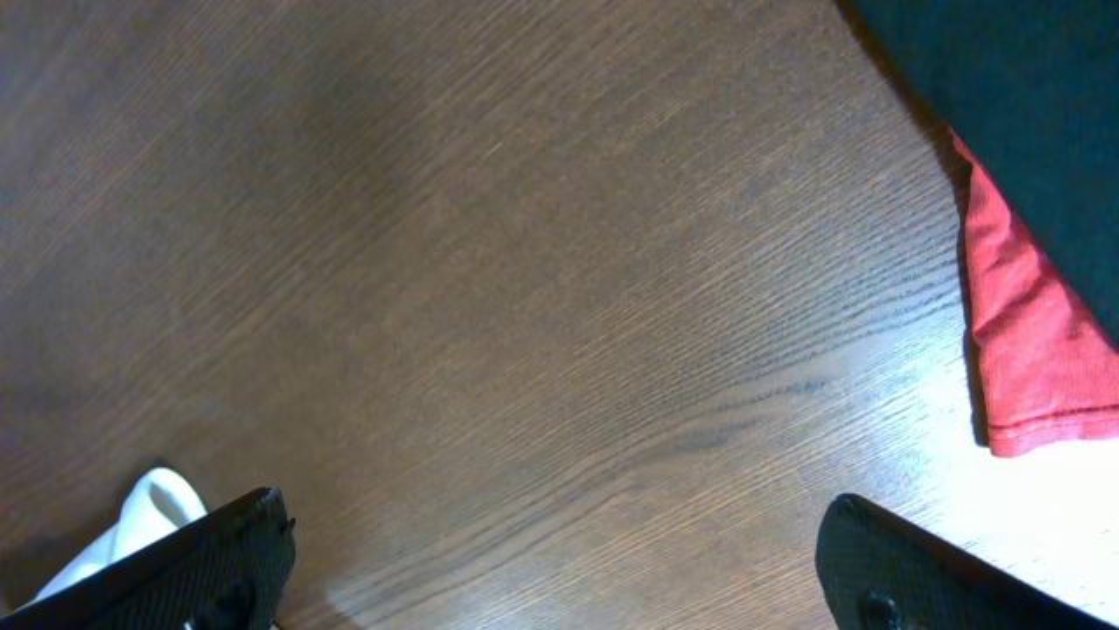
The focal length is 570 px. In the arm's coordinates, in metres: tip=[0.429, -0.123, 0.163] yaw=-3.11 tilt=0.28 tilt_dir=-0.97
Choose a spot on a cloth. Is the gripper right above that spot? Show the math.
Cloth: pixel (1007, 63)
Spot straight below the gripper: (613, 320)
Error right in the image ~ 0.140 m
Error up in the image ~ 0.103 m
Image right, in the arm's axes = (cos(yaw), sin(yaw)) = (cos(-3.11), sin(-3.11)) = (-1.000, -0.032)
Image up, in the arm's axes = (-sin(yaw), cos(yaw)) = (0.032, -1.000)
Move = error right * image right + error up * image up = 0.140 * (-1.000, -0.032) + 0.103 * (0.032, -1.000) = (-0.137, -0.107) m
Goal = tip + move = (0.429, -0.123) + (-0.137, -0.107) = (0.292, -0.230) m
Length of the move = sqrt((-0.137)**2 + (-0.107)**2) = 0.174 m
Lined up (within 0.02 m)? 0.174 >= 0.02, so no
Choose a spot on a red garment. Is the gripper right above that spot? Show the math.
Red garment: pixel (1046, 352)
Spot straight below the gripper: (613, 320)
Error right in the image ~ 0.174 m
Error up in the image ~ -0.005 m
Image right, in the arm's axes = (cos(yaw), sin(yaw)) = (cos(-3.11), sin(-3.11)) = (-1.000, -0.032)
Image up, in the arm's axes = (-sin(yaw), cos(yaw)) = (0.032, -1.000)
Move = error right * image right + error up * image up = 0.174 * (-1.000, -0.032) + (-0.005) * (0.032, -1.000) = (-0.174, -0.001) m
Goal = tip + move = (0.429, -0.123) + (-0.174, -0.001) = (0.255, -0.124) m
Length of the move = sqrt((-0.174)**2 + (-0.001)**2) = 0.174 m
Lined up (within 0.02 m)? 0.174 >= 0.02, so no
